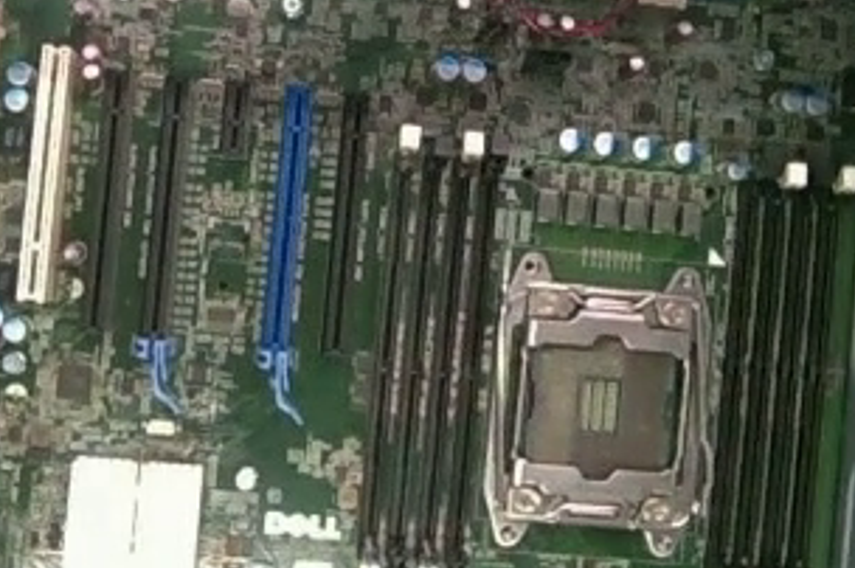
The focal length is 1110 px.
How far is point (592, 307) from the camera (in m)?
0.389
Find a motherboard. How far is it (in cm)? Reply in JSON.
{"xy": [344, 265], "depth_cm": 38.6}
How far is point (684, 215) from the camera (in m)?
0.391
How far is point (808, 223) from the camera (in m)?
0.398
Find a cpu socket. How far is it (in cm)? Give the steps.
Location: (600, 440)
Endpoints: (594, 523), (607, 287)
Apparent size = √((607 - 594)² + (523 - 287)²) = 236 px
True size ≈ 8.2 cm
Distance = focal length × true size / apparent size = 1110 × 8.2 / 236 = 38.6 cm
